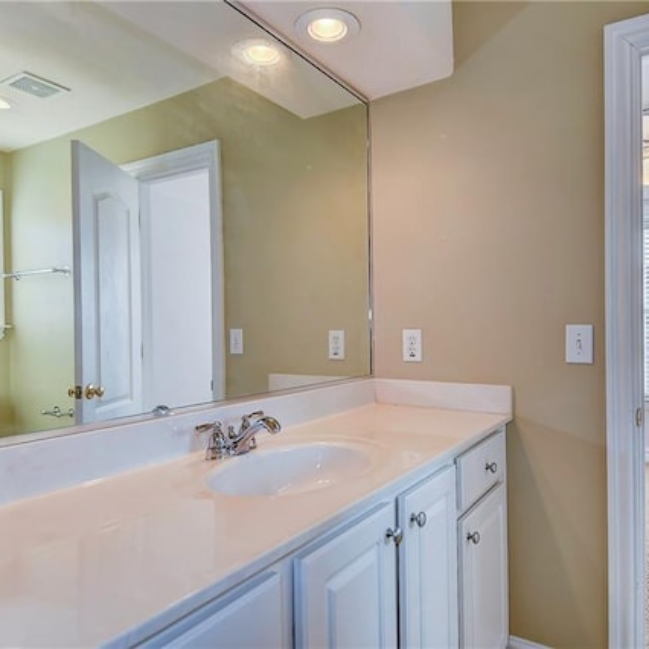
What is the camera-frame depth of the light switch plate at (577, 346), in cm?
162.5
